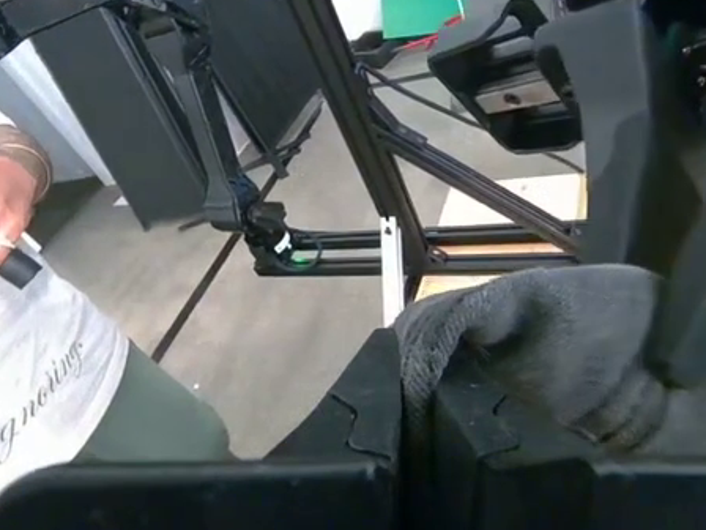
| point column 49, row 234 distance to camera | 388 cm |
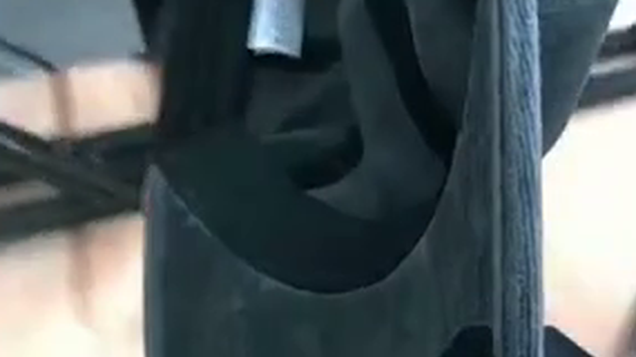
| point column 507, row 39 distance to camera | 9 cm |
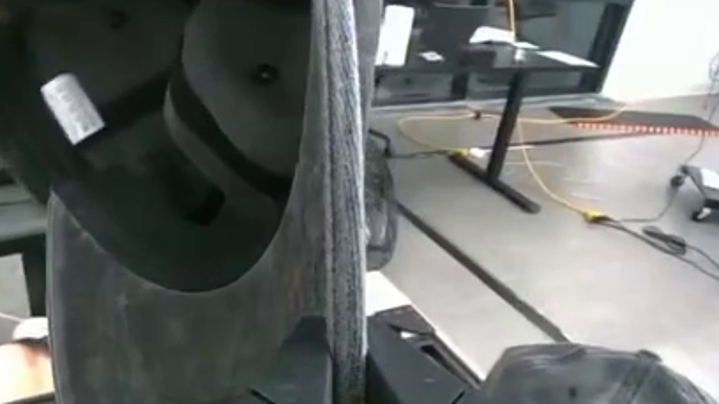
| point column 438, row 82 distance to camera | 474 cm |
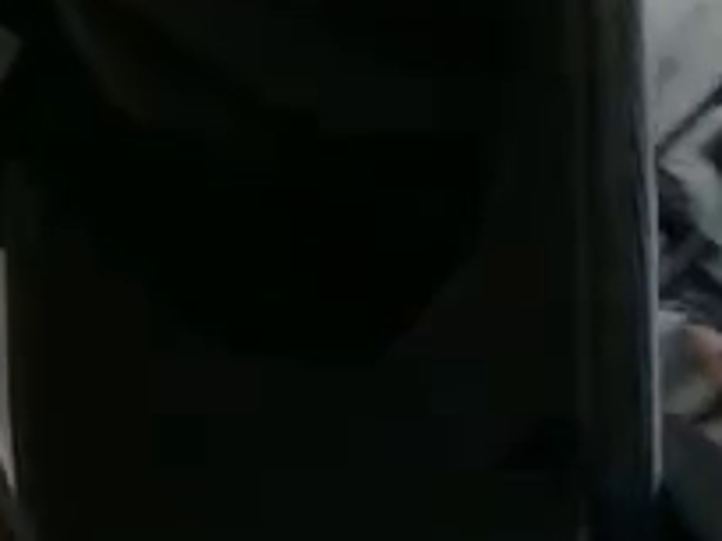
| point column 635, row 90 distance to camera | 9 cm |
